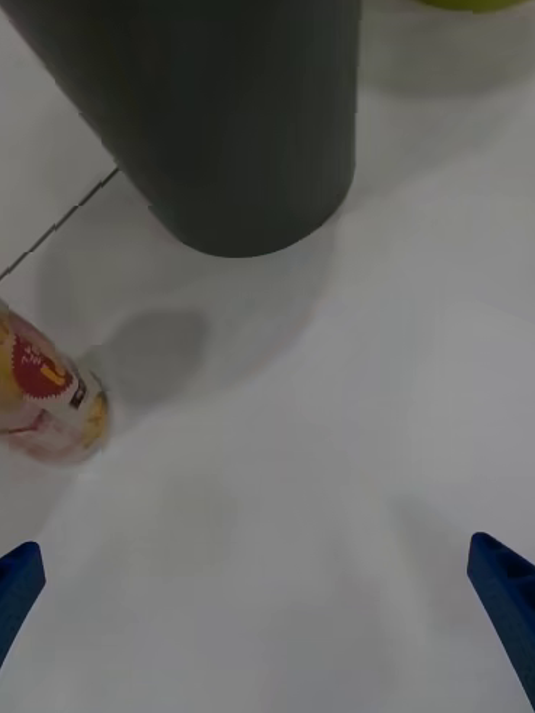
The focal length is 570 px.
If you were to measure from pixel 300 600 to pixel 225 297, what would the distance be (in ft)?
0.68

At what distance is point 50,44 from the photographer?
264 mm

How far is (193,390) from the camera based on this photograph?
0.38 m

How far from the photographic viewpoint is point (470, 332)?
36.0 centimetres

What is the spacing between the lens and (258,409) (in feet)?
1.20

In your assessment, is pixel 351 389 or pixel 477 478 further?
pixel 351 389

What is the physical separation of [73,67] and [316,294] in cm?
19.6

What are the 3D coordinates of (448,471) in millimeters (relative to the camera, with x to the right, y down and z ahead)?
(105, 67, 326)

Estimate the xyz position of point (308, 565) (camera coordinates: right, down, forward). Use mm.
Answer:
(23, 120, 318)

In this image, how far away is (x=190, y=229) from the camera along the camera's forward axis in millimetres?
397

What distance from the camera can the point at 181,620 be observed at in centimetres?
31.8

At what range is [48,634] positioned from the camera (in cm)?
33.0

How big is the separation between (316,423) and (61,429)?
15.4 cm

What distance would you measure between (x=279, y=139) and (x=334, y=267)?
0.10 metres

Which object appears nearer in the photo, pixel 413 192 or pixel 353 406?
pixel 353 406

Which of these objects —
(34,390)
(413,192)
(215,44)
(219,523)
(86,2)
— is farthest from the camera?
(413,192)

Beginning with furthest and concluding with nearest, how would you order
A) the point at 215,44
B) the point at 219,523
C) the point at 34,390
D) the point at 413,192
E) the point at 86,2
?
the point at 413,192
the point at 219,523
the point at 34,390
the point at 215,44
the point at 86,2

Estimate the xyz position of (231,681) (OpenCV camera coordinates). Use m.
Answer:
(-0.020, 0.179, 0.300)

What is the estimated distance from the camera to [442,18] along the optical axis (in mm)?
479

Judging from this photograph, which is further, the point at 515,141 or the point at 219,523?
the point at 515,141

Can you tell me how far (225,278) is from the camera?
1.351 ft

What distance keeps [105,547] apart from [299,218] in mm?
249

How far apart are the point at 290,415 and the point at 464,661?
0.547ft
